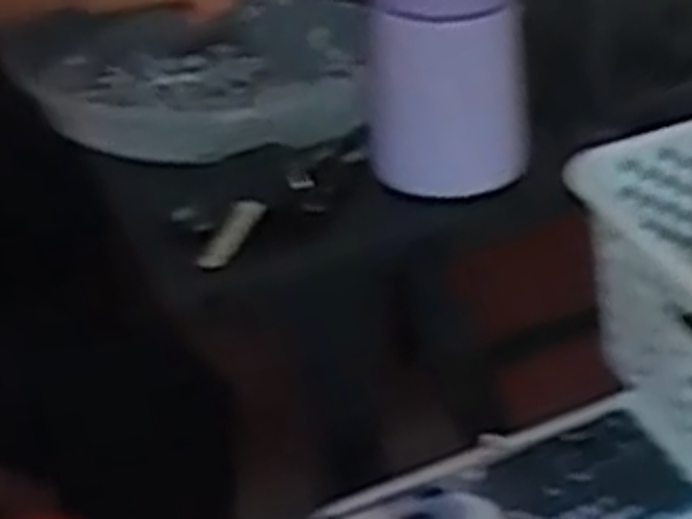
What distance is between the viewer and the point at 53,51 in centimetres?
78.1

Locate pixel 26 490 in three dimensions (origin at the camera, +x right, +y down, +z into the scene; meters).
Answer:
(-0.237, 0.172, 1.001)

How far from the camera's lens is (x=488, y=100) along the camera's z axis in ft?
2.014

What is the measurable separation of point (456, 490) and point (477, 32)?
0.211m

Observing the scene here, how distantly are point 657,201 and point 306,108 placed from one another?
0.201 metres

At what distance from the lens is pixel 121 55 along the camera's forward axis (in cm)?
78.8

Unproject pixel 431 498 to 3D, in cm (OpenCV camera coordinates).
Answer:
(3.9, 10.7, 57.8)

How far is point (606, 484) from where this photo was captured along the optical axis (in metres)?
0.576

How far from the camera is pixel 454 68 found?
60.2 cm

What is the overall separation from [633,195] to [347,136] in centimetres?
15.4

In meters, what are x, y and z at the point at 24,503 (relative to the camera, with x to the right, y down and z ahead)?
(-0.236, 0.180, 0.990)

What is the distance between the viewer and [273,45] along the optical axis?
79.1 cm

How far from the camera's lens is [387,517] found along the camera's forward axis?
57.0cm

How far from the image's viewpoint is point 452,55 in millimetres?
598

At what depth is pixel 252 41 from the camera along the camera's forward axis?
797mm

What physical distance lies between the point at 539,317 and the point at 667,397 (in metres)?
0.446
